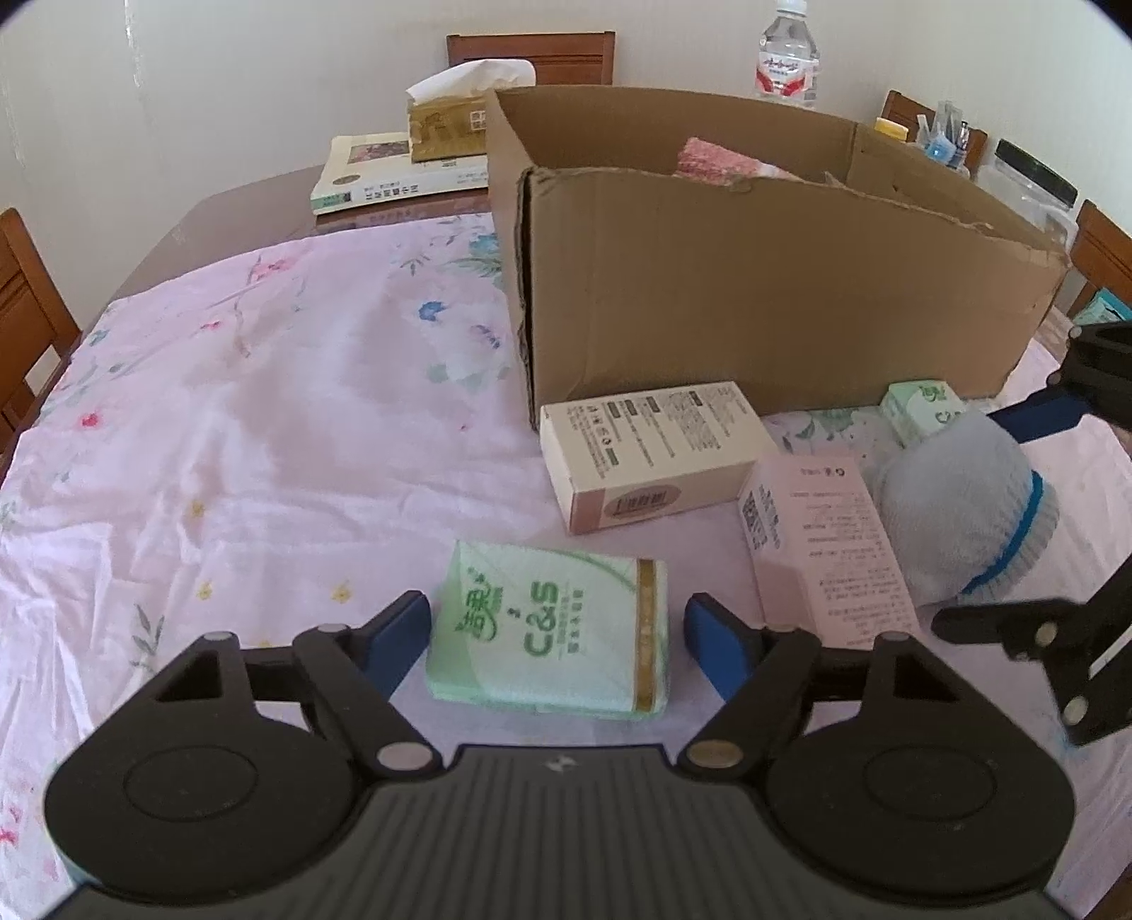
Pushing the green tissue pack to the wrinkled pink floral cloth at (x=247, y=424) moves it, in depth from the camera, farther
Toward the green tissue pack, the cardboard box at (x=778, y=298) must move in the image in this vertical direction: down.
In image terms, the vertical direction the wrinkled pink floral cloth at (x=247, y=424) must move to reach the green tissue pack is down.
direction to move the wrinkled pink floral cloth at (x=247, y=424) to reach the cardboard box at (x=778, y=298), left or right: right
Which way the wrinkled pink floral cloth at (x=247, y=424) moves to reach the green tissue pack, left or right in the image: right.
